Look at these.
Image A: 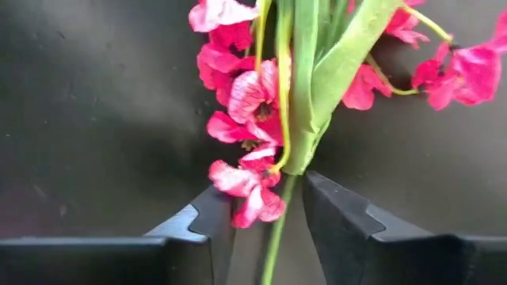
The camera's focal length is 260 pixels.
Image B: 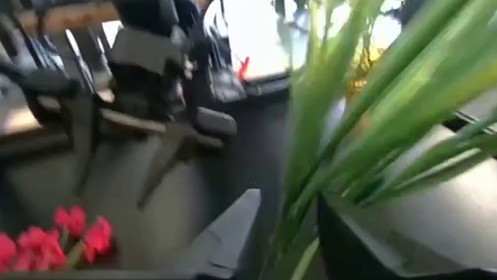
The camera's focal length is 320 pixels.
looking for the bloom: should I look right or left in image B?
left
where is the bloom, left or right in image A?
right
